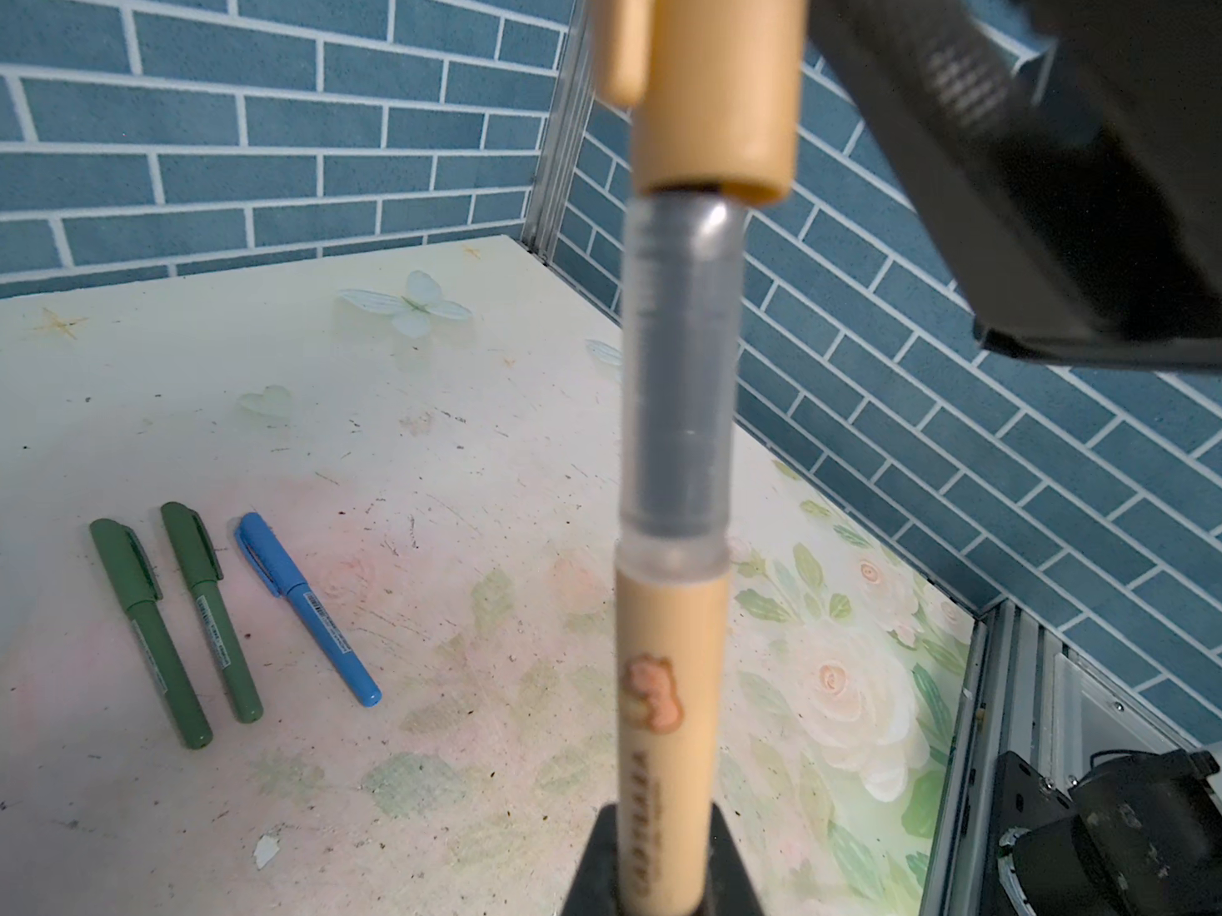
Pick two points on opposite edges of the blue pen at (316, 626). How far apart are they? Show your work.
True size ≈ 13.6 cm
Edge pixels: (241, 519), (372, 705)
Size in pixels = √((372 - 241)² + (705 - 519)²) = 228 px
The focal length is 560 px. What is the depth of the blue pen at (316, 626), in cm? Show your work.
Distance = focal length × true size / size in pixels = 560 × 13.6 / 228 = 33.4 cm
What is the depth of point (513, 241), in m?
0.714
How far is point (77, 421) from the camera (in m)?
0.348
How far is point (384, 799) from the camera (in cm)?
28.8
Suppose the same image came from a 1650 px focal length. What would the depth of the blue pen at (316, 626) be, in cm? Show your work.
Distance = focal length × true size / size in pixels = 1650 × 13.6 / 228 = 98.4 cm
